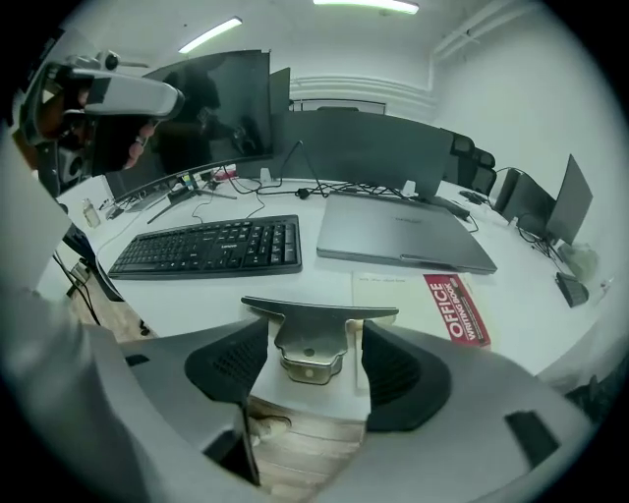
Q: Estimate the distance that separates the spot at 365,213 and the spot at 272,333.
A) 421 mm
B) 272 mm
A: B
Q: Taking 200 mm as the threshold, is the spot at 419,155 beyond it from the camera?
A) No
B) Yes
A: B
Q: For this image, determine the depth of the spot at 328,259.
A) 229 mm
B) 2200 mm
C) 487 mm
D) 1035 mm
A: A
Q: Which sits closer to the camera, the spot at 365,213 or the spot at 188,290, in this frame?
A) the spot at 188,290
B) the spot at 365,213
A: A
Q: distance from camera to the spot at 272,333?
A) 145 mm
B) 84 mm
A: A
